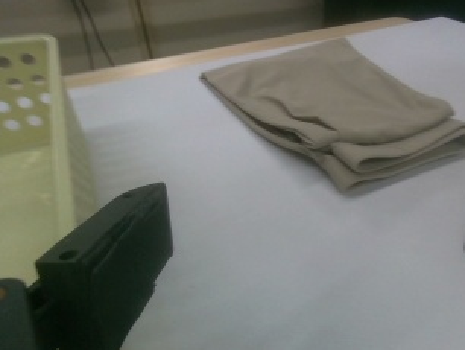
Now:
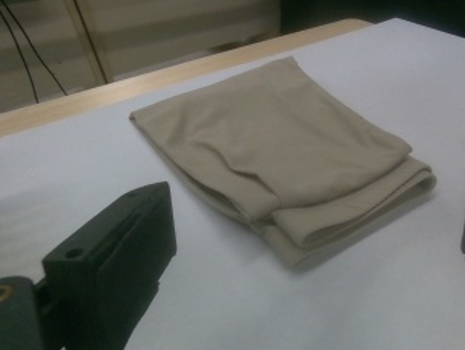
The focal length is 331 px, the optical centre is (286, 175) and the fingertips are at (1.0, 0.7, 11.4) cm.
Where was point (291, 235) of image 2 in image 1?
[347, 161]
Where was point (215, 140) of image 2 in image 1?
[277, 95]
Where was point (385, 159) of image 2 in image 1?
[430, 115]
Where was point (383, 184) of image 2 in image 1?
[428, 135]
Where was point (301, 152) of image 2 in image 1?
[354, 109]
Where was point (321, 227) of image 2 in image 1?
[374, 157]
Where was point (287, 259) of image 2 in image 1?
[342, 183]
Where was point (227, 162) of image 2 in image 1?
[288, 110]
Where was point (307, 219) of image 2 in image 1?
[362, 151]
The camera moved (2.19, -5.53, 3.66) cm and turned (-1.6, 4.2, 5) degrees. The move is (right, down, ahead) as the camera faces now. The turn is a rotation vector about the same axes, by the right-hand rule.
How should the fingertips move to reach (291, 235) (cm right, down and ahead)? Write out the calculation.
Same point in image 1: (347, 161)
Lens distortion: small
Corrected for the turn = (347, 161) rotated by (1.6, -4.2, -5) degrees = (320, 148)
Shift in y = 148 - 235 = -87 px
Pixels from centre = 148 - 175 = -27 px
Depth = (focal length · move down - pixels from centre · move ahead) / shift = (331 · (-5.53) - (-27) · 3.66) / (-87) = (-1830.43 - (-98.82)) / (-87) = -1731.61 / (-87) = 19.9 cm
Right of the camera = (x - centre x) · depth / focal length = (291 - 286) · 19.9 / 331 = 0.3 cm
Down from the camera = (y - centre y) · depth / focal length = (235 - 175) · 19.9 / 331 = 3.6 cm
Offset = (right, down, depth) - fingertips = (0.3, 3.6, 19.9) - (1.0, 0.7, 11.4) = (-0.7, 2.9, 8.5) cm
Between the fingers? no
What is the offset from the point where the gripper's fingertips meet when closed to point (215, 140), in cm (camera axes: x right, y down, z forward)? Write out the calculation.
Same point in image 1: (277, 95)
Lens distortion: small
Corrected for the turn = (277, 95) rotated by (1.6, -4.2, -5) degrees = (245, 87)
Shift in y = 87 - 140 = -53 px
Pixels from centre = 87 - 175 = -88 px
Depth = (focal length · move down - pixels from centre · move ahead) / shift = (331 · (-5.53) - (-88) · 3.66) / (-53) = (-1830.43 - (-322.08)) / (-53) = -1508.35 / (-53) = 28.5 cm
Right of the camera = (x - centre x) · depth / focal length = (215 - 286) · 28.5 / 331 = -6.1 cm
Down from the camera = (y - centre y) · depth / focal length = (140 - 175) · 28.5 / 331 = -3.0 cm
Offset = (right, down, depth) - fingertips = (-6.1, -3.0, 28.5) - (1.0, 0.7, 11.4) = (-7.1, -3.7, 17.1) cm
Between the fingers? no
